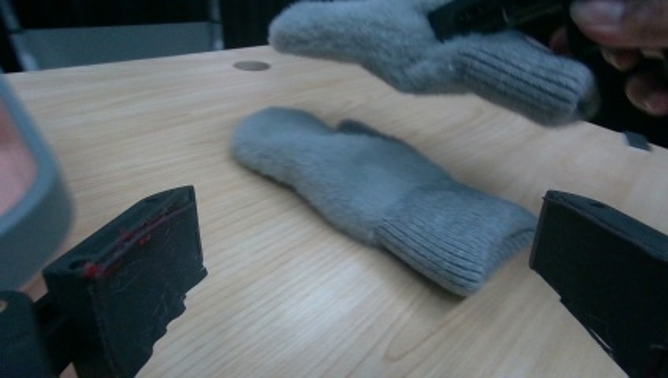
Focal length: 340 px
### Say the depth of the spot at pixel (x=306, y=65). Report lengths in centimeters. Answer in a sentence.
The camera is separated from the spot at pixel (x=306, y=65) by 50.0 cm.

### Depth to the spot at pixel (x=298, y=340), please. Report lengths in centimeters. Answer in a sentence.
From the viewpoint of this photo, the spot at pixel (x=298, y=340) is 15.4 cm away.

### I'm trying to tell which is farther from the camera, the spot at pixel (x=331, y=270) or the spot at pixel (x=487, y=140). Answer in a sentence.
Measured from the camera, the farther of the spot at pixel (x=331, y=270) and the spot at pixel (x=487, y=140) is the spot at pixel (x=487, y=140).

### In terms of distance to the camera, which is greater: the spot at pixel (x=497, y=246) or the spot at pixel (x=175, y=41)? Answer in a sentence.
Between the spot at pixel (x=497, y=246) and the spot at pixel (x=175, y=41), the one lying at greater depth is the spot at pixel (x=175, y=41).

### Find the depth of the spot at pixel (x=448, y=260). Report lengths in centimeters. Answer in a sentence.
In this image, the depth of the spot at pixel (x=448, y=260) is roughly 16.7 cm.

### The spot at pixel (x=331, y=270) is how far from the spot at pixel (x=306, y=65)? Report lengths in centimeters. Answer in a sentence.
The Euclidean distance from the spot at pixel (x=306, y=65) to the spot at pixel (x=331, y=270) measures 38.6 cm.

